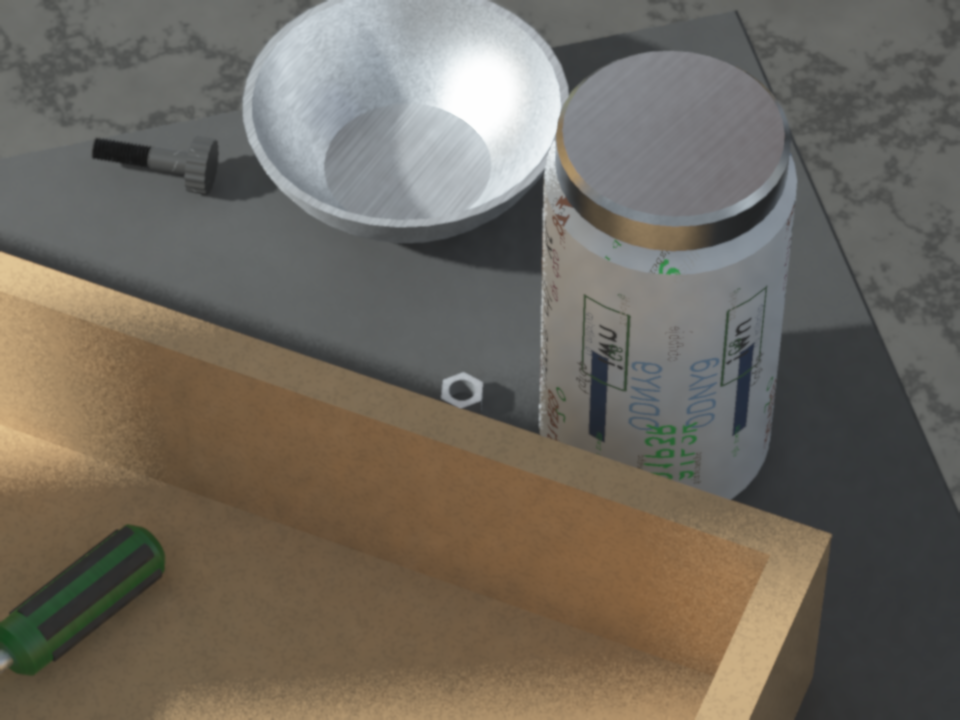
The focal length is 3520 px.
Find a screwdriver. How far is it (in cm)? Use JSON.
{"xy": [80, 599], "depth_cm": 106.8}
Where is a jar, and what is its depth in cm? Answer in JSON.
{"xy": [666, 268], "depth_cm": 101.1}
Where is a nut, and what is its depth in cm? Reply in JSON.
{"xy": [465, 386], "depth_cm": 114.2}
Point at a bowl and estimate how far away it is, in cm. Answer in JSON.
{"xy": [404, 114], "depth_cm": 121.5}
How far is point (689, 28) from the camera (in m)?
1.246
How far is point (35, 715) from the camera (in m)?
1.065
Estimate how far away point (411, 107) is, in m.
1.217
